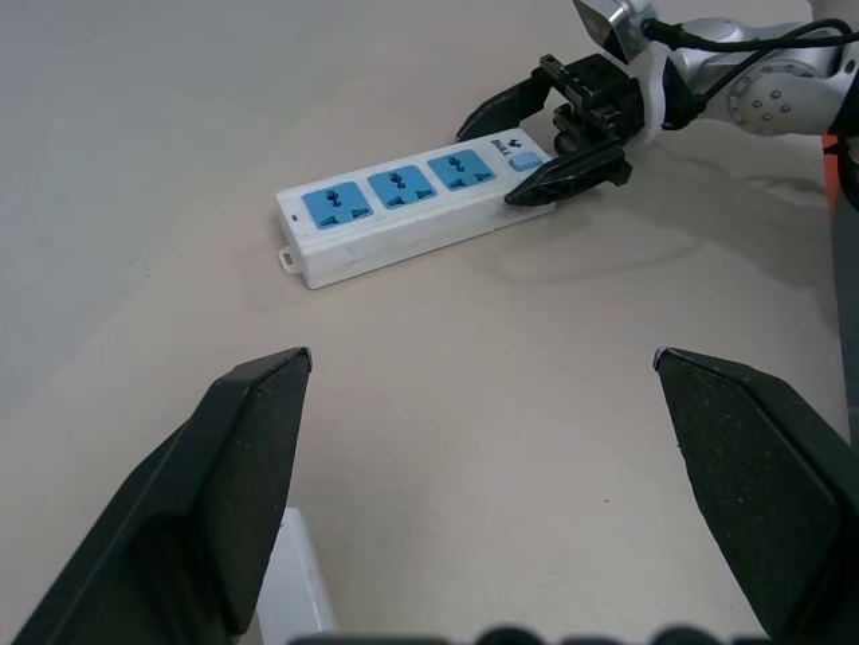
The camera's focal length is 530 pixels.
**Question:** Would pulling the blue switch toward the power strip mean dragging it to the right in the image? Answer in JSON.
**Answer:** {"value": "no"}

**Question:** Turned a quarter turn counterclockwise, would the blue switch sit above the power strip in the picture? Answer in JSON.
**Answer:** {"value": "yes"}

